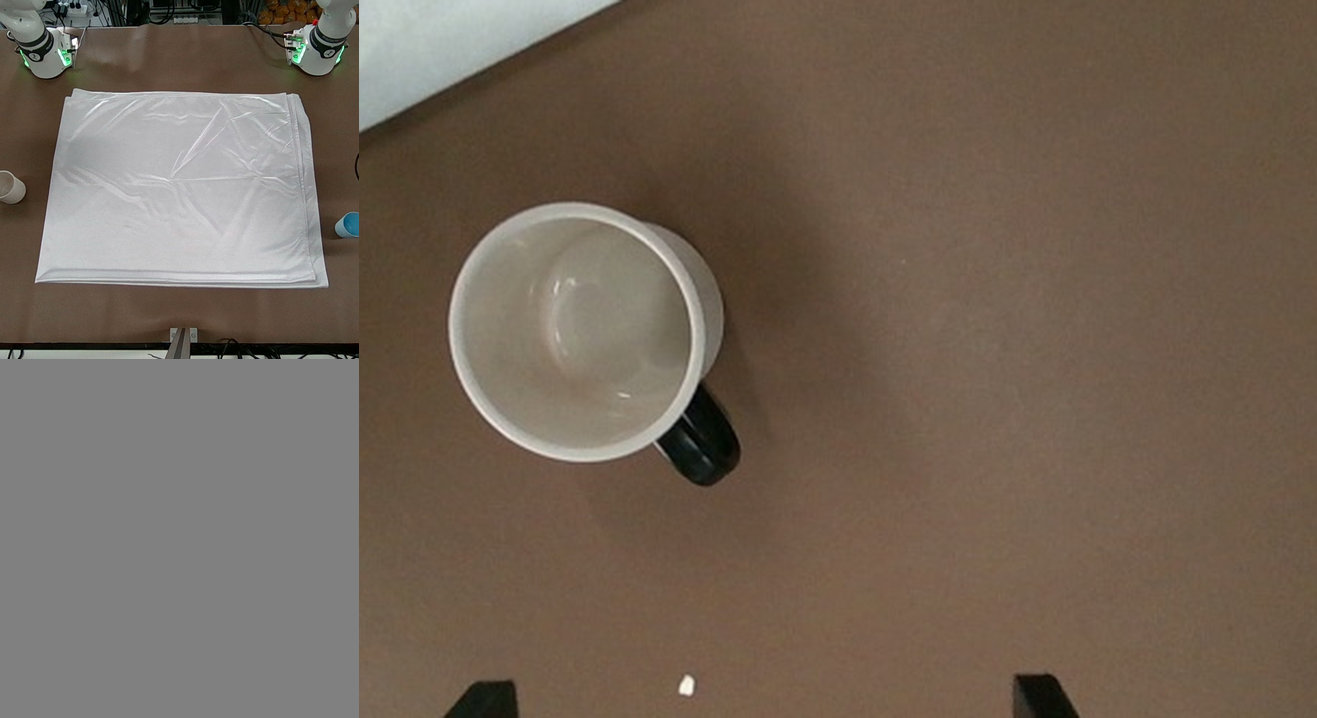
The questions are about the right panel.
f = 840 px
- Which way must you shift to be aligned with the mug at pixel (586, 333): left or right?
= left
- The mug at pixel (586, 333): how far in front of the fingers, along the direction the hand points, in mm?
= 231
